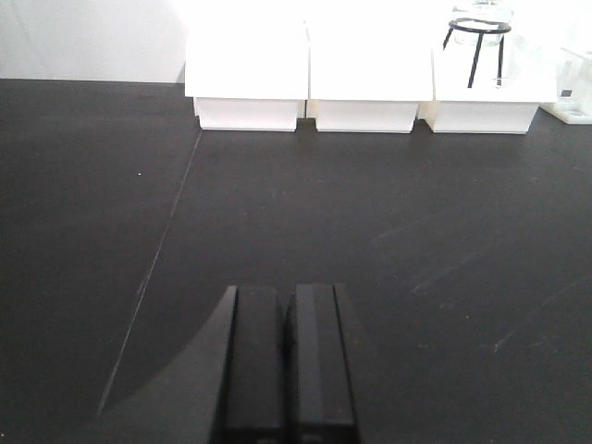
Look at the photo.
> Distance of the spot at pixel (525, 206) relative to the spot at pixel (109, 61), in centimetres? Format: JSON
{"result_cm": 66.2}
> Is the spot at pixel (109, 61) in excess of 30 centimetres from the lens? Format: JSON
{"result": true}
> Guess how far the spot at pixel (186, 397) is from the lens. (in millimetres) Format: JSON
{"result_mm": 72}
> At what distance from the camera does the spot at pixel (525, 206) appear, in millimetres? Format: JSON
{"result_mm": 470}
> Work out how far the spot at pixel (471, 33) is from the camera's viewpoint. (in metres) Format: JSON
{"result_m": 0.610}
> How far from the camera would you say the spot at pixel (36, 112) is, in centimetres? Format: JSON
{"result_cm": 65.3}
